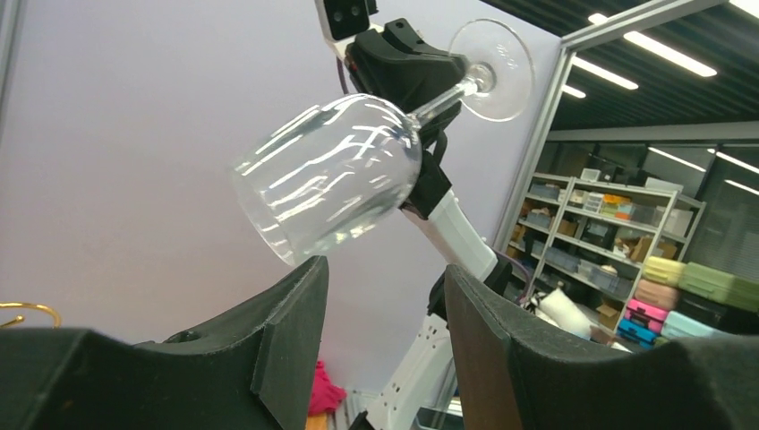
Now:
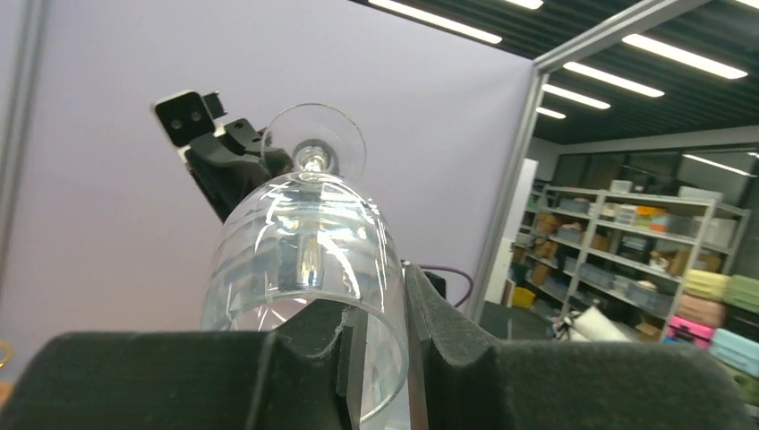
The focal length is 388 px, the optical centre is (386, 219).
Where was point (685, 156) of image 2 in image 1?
[649, 149]
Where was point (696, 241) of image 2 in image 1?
[657, 230]
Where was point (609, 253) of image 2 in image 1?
[574, 239]
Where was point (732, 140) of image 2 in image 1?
[695, 136]
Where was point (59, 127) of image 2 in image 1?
[48, 71]
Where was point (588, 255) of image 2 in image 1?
[555, 240]
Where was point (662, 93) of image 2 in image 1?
[637, 86]
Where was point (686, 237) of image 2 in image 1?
[648, 226]
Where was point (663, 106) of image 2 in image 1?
[636, 98]
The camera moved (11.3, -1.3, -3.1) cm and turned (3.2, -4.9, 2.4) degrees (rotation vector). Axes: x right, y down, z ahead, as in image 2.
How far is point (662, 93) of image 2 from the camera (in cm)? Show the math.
Match in image 1: (637, 86)
Lens distortion: small
Without the rotation = (637, 86) rotated by (-3.2, 4.9, -2.4) degrees = (676, 91)
Disparity in x = 676 - 662 = 14 px
Pixels from centre = 676 - 386 = 290 px
Depth = (focal length * move right - pixels from centre * move ahead) / disparity = (388 * 11.3 - 290 * (-3.1)) / 14 = (4384.4 - (-899)) / 14 = 5283.4 / 14 = 377.4 cm
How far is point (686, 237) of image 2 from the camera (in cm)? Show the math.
Match in image 1: (648, 226)
Lens distortion: small
Without the rotation = (648, 226) rotated by (-3.2, 4.9, -2.4) degrees = (700, 236)
Disparity in x = 700 - 686 = 14 px
Pixels from centre = 700 - 386 = 314 px
Depth = (focal length * move right - pixels from centre * move ahead) / disparity = (388 * 11.3 - 314 * (-3.1)) / 14 = (4384.4 - (-973.4)) / 14 = 5357.8 / 14 = 382.7 cm
